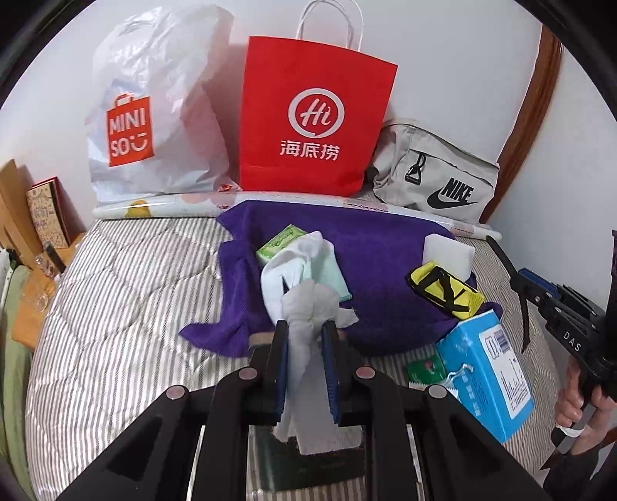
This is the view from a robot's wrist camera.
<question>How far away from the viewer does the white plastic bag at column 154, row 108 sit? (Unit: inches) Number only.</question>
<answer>8</answer>
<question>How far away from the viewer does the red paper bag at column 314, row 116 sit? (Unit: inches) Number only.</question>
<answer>12</answer>
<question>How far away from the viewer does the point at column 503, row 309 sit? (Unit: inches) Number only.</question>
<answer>13</answer>
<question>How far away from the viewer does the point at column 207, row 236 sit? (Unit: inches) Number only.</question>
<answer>12</answer>
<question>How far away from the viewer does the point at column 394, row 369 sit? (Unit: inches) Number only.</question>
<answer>9</answer>
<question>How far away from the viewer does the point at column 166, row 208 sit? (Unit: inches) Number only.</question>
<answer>12</answer>
